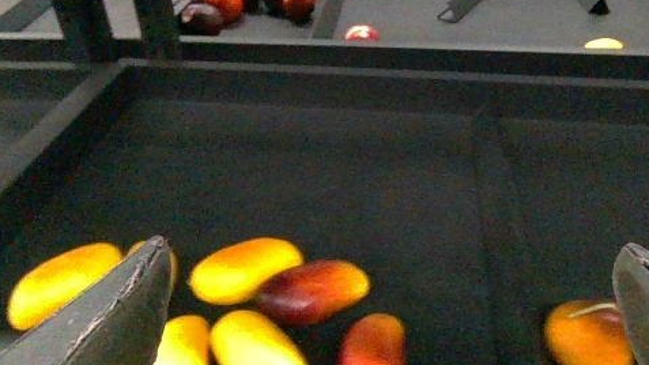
<question>how far away is the mango located at <227, 278> from the camera in this shot
A rough figure will do.</question>
<answer>56 centimeters</answer>
<question>Longest side of the mango located at <227, 278> — how long? A rough figure will do.</question>
<answer>11 centimeters</answer>
